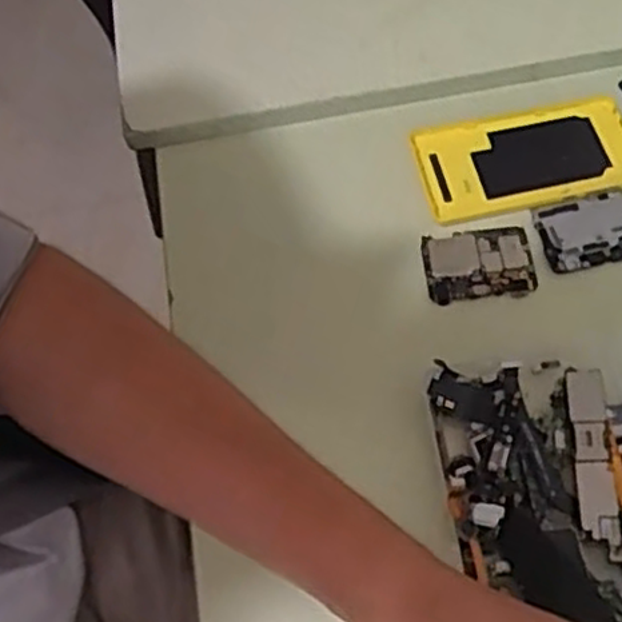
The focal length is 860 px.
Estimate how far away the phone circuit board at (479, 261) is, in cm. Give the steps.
Endpoints: (424, 273), (533, 259)
Real size ≈ 6.4 cm
Apparent size = √((533 - 424)² + (273 - 259)²) = 110 px
Depth = focal length · real size / apparent size = 860 · 6.4 / 110 = 50.0 cm
